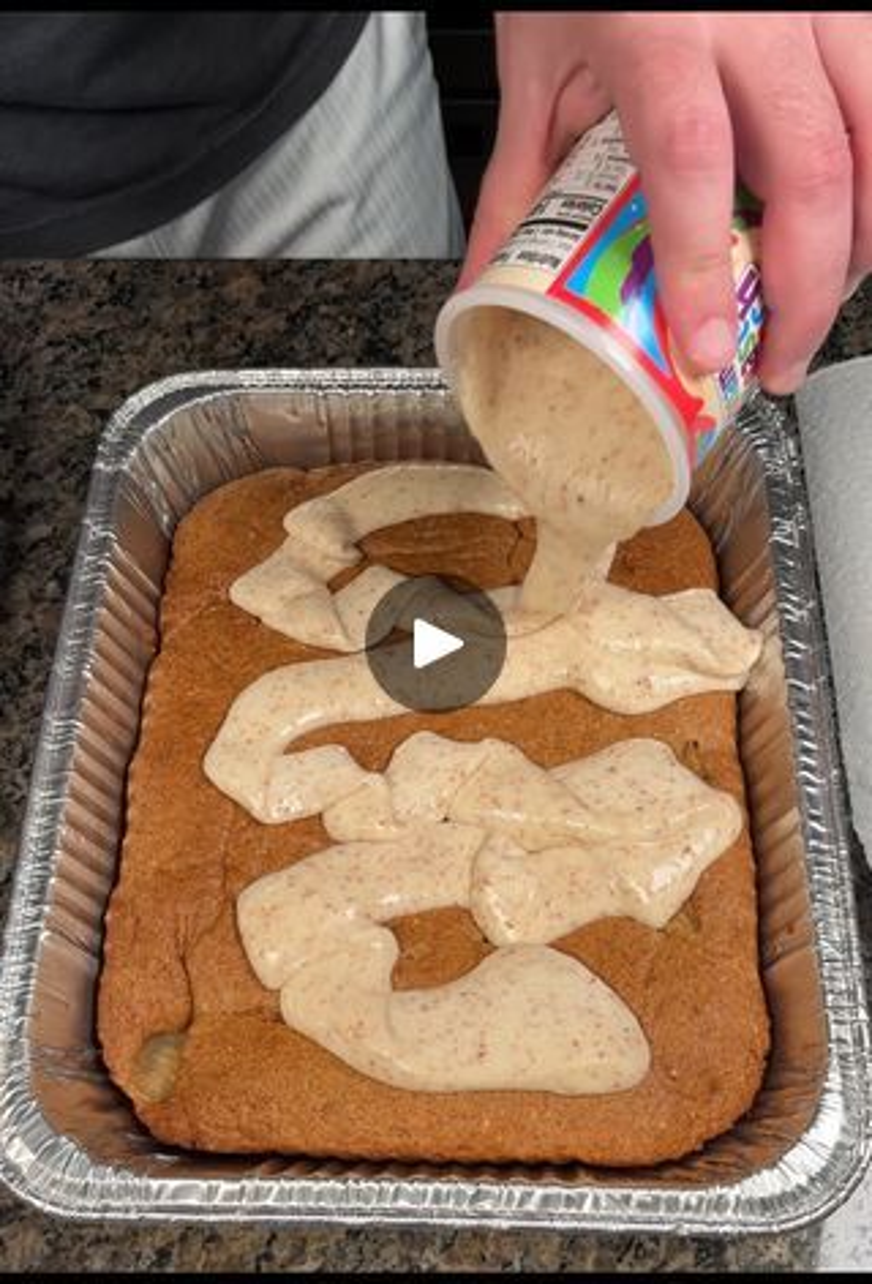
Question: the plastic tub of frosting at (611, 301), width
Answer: My estimate is 8.0 cm.

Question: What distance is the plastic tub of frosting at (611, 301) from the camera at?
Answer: Its depth is about 61.3 cm.

